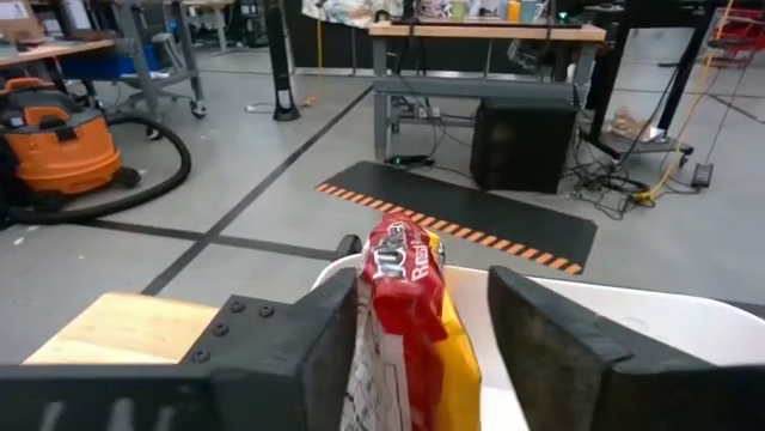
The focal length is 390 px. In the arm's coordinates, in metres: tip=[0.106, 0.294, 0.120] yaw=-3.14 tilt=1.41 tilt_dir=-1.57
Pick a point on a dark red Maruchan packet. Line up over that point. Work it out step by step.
Dark red Maruchan packet: pixel (402, 274)
Spot straight below the gripper: (421, 287)
Gap right in the picture ≈ -0.006 m
Gap up in the picture ≈ -0.006 m (measured parallel to the ground, though from here the point appears above the landing spot)
Picture right, in the arm's axes = (cos(yaw), sin(yaw)) = (cos(-3.14), sin(-3.14)) = (-1.000, -0.002)
Picture up, in the arm's axes = (-sin(yaw), cos(yaw)) = (0.002, -1.000)
Move = gap right × picture right + gap up × picture up = -0.006 × (-1.000, -0.002) + (-0.006) × (0.002, -1.000) = (0.006, 0.006) m
Target = tip + move = (0.106, 0.294) + (0.006, 0.006) = (0.112, 0.300) m
Length of the move = √(0.006² + 0.006²) = 0.008 m
Lined up before the move (within 0.02 m)? 0.008 < 0.02, so yes
